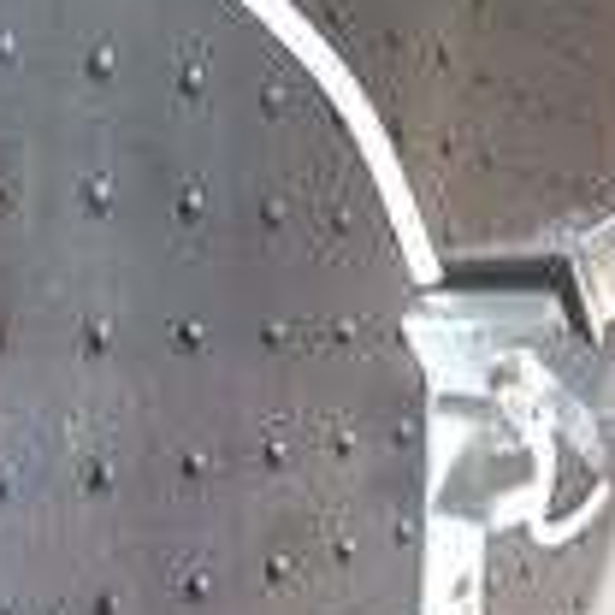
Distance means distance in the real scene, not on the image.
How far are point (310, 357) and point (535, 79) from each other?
15.1cm

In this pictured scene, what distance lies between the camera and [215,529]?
0.520ft

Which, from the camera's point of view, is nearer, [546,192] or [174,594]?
[174,594]

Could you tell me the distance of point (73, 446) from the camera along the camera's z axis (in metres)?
0.137

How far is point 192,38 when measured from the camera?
0.519ft

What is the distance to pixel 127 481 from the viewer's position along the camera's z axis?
14.5 cm

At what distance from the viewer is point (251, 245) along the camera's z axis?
168 mm

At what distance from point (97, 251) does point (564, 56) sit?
0.750 feet

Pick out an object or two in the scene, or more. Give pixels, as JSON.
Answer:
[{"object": "metal clip", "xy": [493, 452]}]

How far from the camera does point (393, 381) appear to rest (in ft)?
0.648

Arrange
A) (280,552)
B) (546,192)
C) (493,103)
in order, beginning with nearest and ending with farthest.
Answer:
(280,552) < (493,103) < (546,192)

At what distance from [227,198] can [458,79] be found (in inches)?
4.14

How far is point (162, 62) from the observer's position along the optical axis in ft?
0.502

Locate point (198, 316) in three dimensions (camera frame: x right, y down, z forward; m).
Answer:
(-0.028, 0.002, 0.158)

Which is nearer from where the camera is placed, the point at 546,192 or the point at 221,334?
the point at 221,334

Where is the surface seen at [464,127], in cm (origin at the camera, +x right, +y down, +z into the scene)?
(5.8, -5.0, 22.3)

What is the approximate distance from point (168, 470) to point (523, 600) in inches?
6.53

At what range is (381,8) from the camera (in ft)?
0.656
